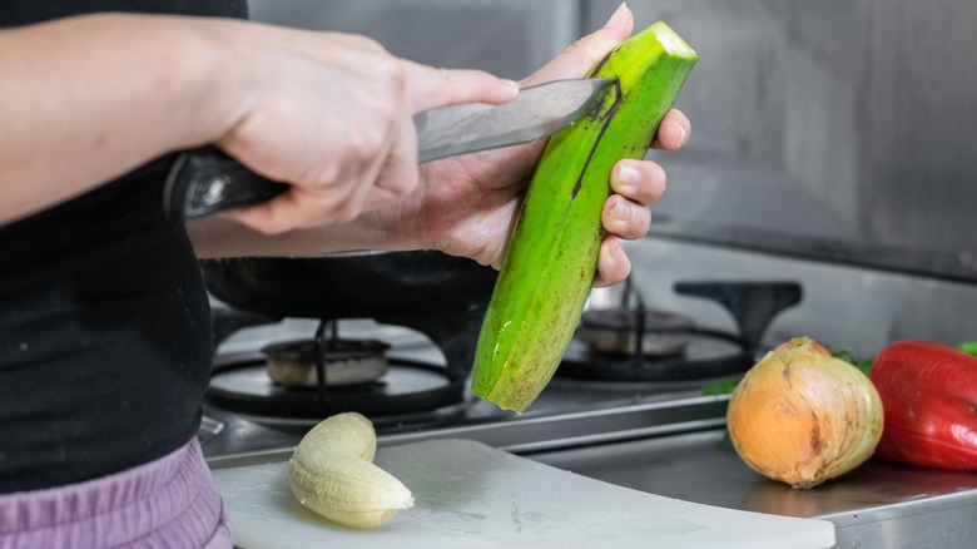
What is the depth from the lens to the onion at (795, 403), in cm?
126.1
